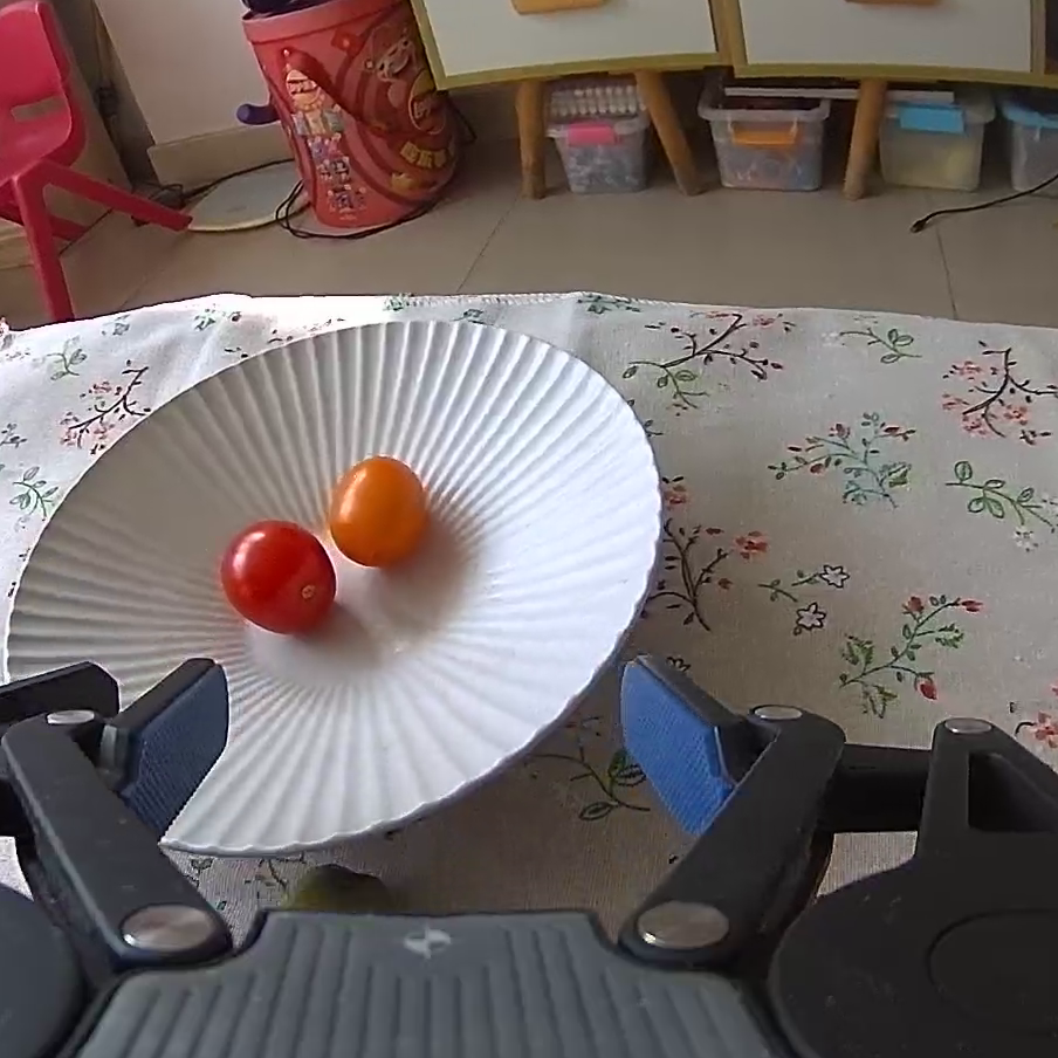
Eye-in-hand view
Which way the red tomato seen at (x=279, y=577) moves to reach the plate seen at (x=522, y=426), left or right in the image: right.
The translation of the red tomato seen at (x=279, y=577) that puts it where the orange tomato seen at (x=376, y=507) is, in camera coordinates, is 3 cm right, 2 cm up and 1 cm forward.
